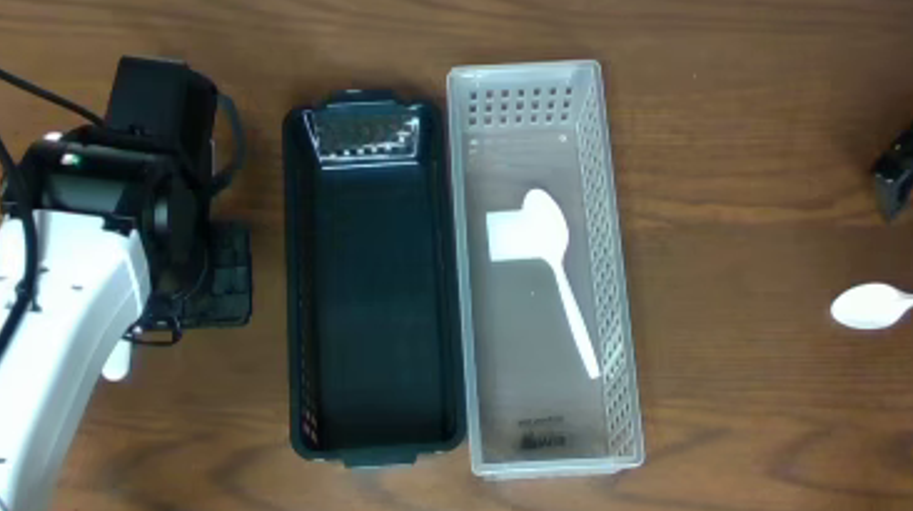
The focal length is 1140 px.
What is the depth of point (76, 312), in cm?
50.3
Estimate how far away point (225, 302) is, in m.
0.730
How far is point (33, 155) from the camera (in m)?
0.561
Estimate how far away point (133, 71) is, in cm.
62.9
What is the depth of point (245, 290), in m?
0.732
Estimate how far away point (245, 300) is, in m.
0.731
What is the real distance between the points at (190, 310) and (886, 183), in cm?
49.7
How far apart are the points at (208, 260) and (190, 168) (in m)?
0.078
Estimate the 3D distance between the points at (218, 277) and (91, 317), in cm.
22.0
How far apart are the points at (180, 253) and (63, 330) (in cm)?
11.2
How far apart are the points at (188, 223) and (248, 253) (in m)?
0.133
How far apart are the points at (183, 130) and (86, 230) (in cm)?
13.3
